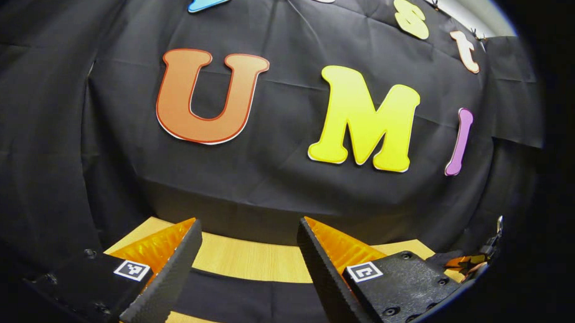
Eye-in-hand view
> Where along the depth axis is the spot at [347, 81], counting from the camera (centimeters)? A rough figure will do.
About 49 cm.
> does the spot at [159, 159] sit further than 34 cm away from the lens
Yes.
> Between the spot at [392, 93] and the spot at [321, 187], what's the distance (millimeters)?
About 382 mm.
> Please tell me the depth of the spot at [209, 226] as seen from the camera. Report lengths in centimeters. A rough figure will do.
About 55 cm.
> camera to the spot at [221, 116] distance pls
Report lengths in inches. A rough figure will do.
About 18 in.
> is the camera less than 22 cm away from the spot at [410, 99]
No.
